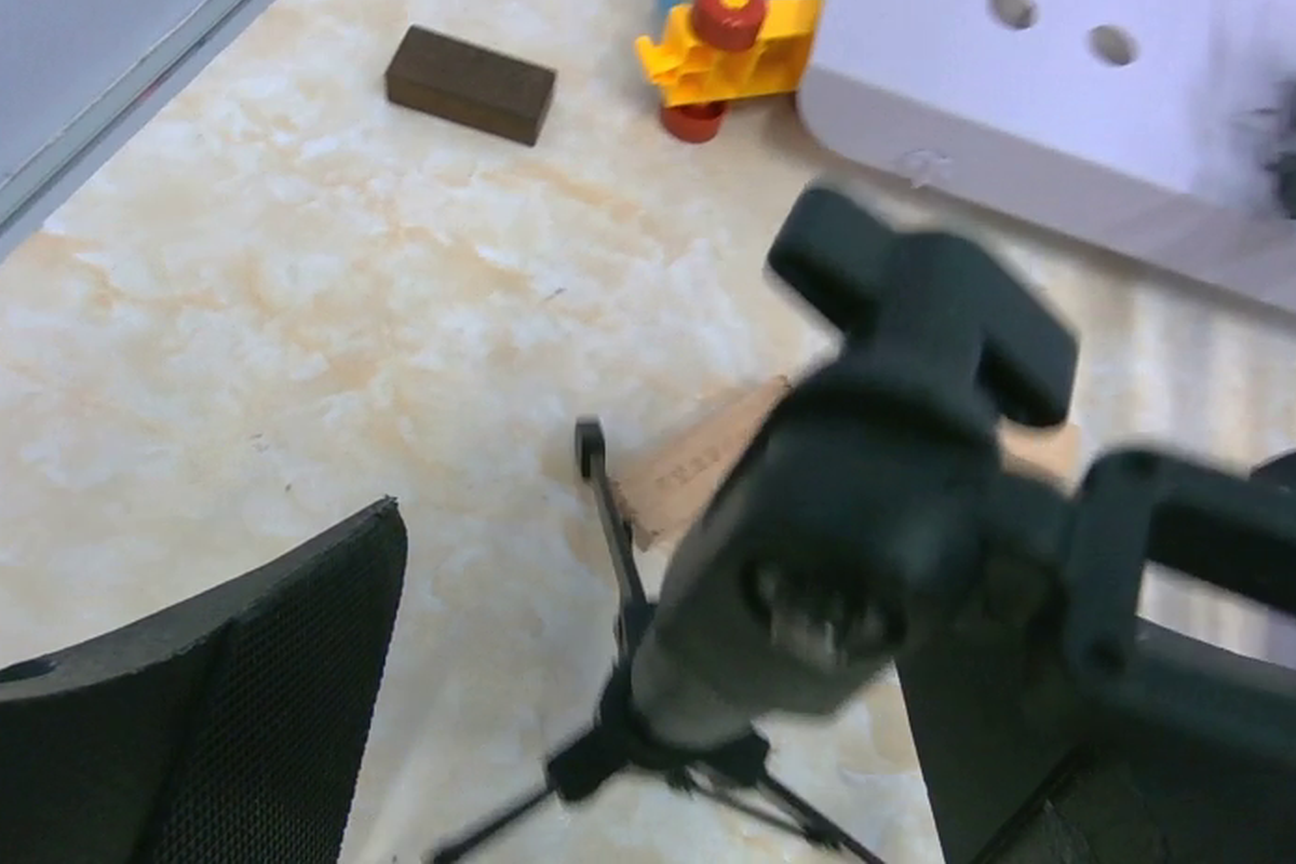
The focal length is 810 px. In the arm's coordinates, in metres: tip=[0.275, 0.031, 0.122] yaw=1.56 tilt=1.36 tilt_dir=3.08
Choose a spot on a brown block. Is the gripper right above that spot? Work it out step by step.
Brown block: at (455, 81)
Going straight down, the gripper lands at: (565, 641)
Offset right in the image ≈ -0.055 m
Offset up in the image ≈ 0.201 m
Image right, in the arm's axes = (cos(yaw), sin(yaw)) = (cos(1.56), sin(1.56)) = (0.011, 1.000)
Image up, in the arm's axes = (-sin(yaw), cos(yaw)) = (-1.000, 0.011)
Move = offset right * image right + offset up * image up = -0.055 * (0.011, 1.000) + 0.201 * (-1.000, 0.011) = (-0.202, -0.053) m
New position = tip + move = (0.275, 0.031) + (-0.202, -0.053) = (0.073, -0.022) m
Length of the move = sqrt((-0.202)^2 + (-0.053)^2) = 0.209 m
Lined up (within 0.02 m)? 0.209 >= 0.02, so no
